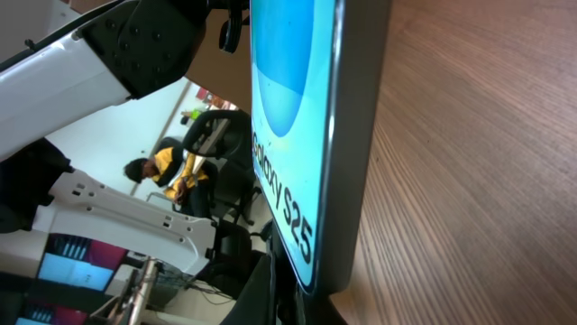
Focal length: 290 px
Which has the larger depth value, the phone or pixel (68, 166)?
Pixel (68, 166).
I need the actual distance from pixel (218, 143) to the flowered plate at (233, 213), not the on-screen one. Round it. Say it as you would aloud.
No flowered plate visible.
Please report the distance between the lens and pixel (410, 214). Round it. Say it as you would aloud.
Fourteen inches.
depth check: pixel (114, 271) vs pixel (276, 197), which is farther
Pixel (114, 271).
